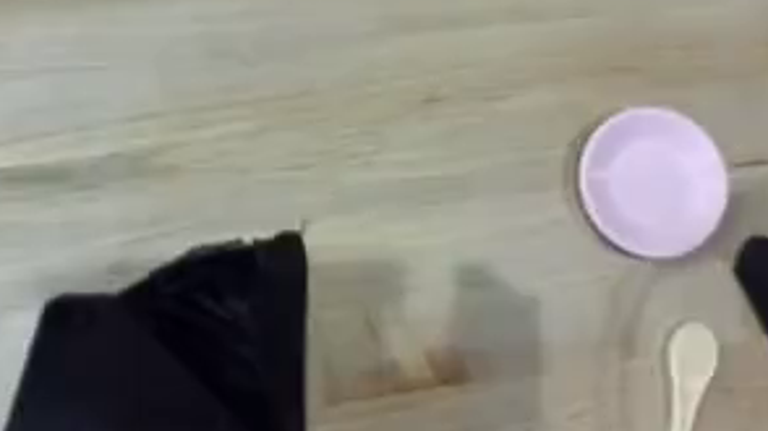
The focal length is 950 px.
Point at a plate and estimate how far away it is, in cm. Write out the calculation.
Position in the image: (649, 178)
Endpoints: (570, 184), (730, 184)
Size in pixels = 730 - 570 = 160 px
Real size ≈ 7.0 cm
Depth = focal length · real size / size in pixels = 950 · 7.0 / 160 = 41.6 cm
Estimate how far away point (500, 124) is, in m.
0.400
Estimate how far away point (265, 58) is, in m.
0.391
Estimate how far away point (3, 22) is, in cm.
37.9
